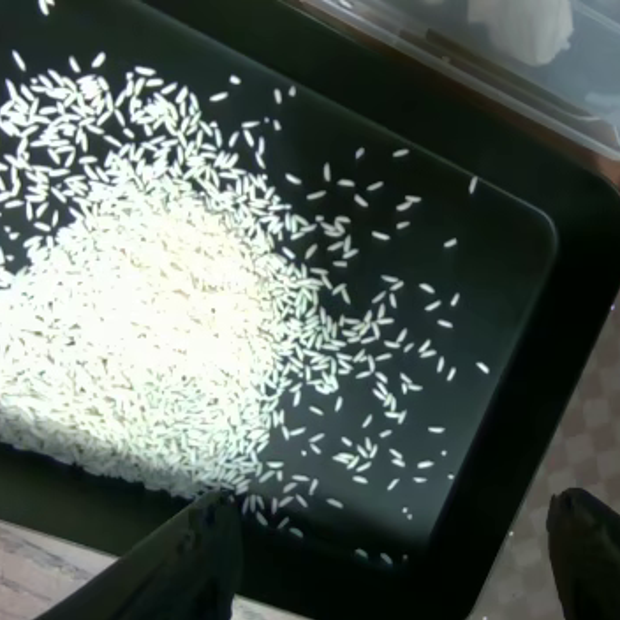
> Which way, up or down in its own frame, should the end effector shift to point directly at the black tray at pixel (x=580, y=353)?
down
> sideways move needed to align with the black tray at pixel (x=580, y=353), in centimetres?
right by 7.1 cm
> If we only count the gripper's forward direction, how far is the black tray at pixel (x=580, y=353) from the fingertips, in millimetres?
115 mm
